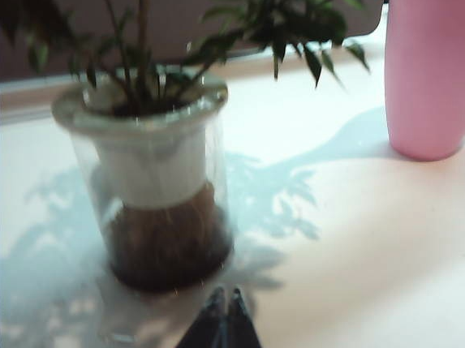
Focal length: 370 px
**Question:** Which way, and how far, should the hand shift sideways to be centered on the watering can at x=441, y=56?
**Answer:** Best guess: 17.2 centimetres right.

**Question:** tool tip to the potted plant at x=157, y=178, distance please
**Answer:** Around 15.3 centimetres to the potted plant at x=157, y=178.

**Question:** How far is the watering can at x=441, y=56 from where the picture was taken?
**Answer:** Somewhere near 34.7 centimetres.

